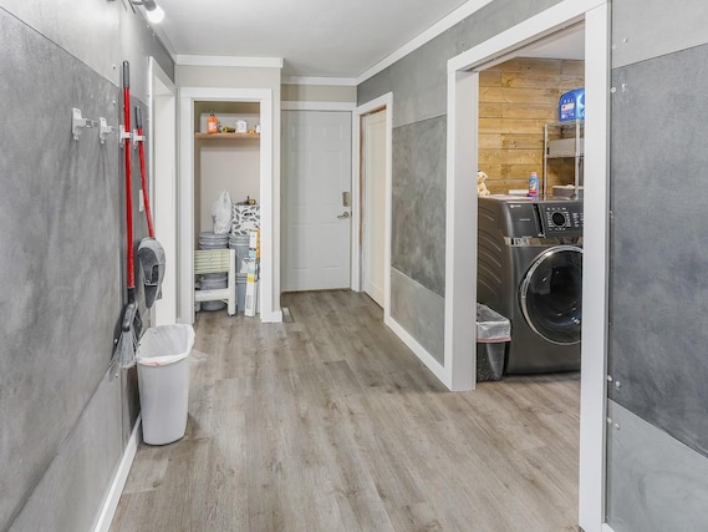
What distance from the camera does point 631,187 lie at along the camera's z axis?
1.76 meters

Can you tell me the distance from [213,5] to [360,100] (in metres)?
2.69

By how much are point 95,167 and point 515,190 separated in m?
3.56

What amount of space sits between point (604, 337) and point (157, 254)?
2002 millimetres

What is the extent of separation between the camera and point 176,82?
15.8 feet

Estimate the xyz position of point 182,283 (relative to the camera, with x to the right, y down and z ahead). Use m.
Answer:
(-1.52, 0.15, 5.01)

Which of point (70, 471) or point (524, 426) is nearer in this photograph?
point (70, 471)

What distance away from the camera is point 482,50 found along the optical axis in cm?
298

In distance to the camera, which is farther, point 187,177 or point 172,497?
point 187,177

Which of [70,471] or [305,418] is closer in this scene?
[70,471]

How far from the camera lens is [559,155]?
4540 mm

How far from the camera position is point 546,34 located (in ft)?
7.88

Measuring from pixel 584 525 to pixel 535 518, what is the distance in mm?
184

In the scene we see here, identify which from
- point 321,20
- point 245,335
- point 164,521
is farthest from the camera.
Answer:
point 245,335

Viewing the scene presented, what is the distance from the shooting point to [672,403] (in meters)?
1.61

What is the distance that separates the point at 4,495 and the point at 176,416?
160 cm

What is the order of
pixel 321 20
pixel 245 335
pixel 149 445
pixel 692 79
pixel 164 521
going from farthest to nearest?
pixel 245 335 → pixel 321 20 → pixel 149 445 → pixel 164 521 → pixel 692 79

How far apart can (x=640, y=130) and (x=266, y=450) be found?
2.11 meters

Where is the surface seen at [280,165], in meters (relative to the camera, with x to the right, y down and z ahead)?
(-0.73, -1.00, 5.61)

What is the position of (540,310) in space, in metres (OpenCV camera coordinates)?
(1.21, 0.29, 3.61)

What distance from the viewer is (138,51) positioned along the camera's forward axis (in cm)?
310

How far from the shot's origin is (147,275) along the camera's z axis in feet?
9.23

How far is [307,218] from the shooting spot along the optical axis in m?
6.25
